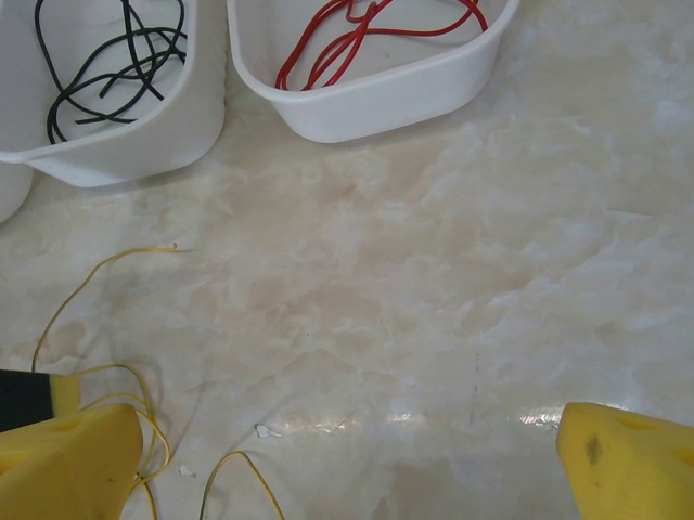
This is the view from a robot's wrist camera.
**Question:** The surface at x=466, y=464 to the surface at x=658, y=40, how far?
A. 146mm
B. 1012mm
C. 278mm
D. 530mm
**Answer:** C

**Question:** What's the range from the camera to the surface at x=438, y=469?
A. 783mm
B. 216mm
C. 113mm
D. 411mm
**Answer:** B

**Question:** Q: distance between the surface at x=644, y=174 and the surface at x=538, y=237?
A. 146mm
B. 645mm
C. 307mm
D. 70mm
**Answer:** D

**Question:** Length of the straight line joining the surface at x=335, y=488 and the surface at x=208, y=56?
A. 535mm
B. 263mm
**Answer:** B

